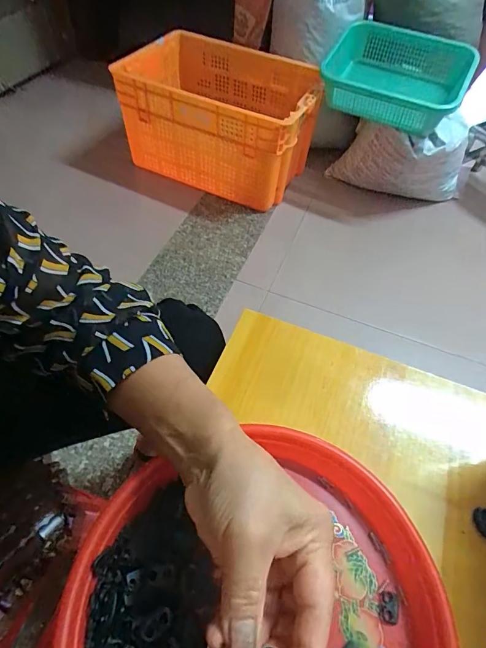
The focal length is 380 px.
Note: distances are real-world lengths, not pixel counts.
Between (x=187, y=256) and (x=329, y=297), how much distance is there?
95.8 cm

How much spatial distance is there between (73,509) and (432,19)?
1.660m

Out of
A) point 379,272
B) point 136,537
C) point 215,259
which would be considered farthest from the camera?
point 379,272

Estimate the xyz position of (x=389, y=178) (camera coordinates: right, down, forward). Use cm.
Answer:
(52.3, -51.6, 136.5)

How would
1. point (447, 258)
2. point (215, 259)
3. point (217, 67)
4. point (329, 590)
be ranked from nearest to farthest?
1. point (329, 590)
2. point (215, 259)
3. point (217, 67)
4. point (447, 258)

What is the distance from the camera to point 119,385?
10.94 inches

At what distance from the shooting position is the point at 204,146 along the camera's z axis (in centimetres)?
119.5

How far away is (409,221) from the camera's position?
146.2cm

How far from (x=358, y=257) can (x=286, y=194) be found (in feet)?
1.614

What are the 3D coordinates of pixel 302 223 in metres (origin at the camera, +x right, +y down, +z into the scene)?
(0.226, -0.384, 1.462)

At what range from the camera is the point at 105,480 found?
30.98 inches

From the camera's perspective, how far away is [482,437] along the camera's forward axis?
367 millimetres

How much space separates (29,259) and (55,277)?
2.9cm

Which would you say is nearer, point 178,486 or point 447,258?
point 178,486

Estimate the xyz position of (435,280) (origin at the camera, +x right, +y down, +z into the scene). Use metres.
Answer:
(0.842, -0.189, 1.674)

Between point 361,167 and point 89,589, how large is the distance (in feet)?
4.737

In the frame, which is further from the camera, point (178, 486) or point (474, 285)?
point (474, 285)

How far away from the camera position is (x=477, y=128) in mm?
1370

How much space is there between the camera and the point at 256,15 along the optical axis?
4.277ft

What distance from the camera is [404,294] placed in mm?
1789

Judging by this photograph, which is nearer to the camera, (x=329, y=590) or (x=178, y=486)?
(x=329, y=590)

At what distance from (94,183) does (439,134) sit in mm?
1169

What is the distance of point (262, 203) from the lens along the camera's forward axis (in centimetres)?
128.6
